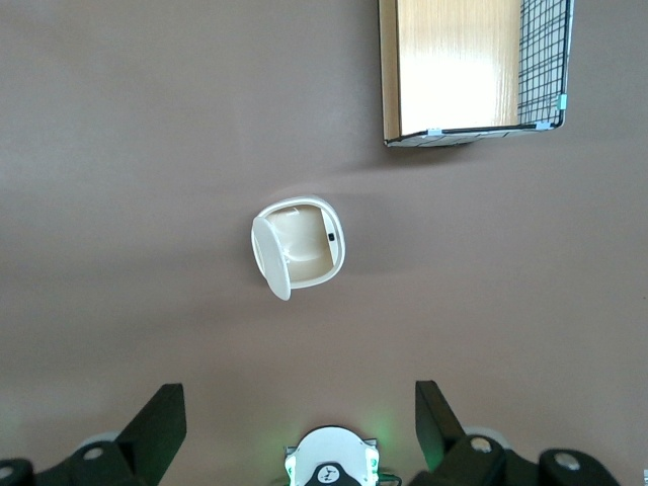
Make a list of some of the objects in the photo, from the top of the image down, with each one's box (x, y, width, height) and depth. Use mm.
1. wooden wire mesh box: [379, 0, 194, 147], 530 mm
2. white plastic trash bin: [251, 195, 94, 106], 571 mm

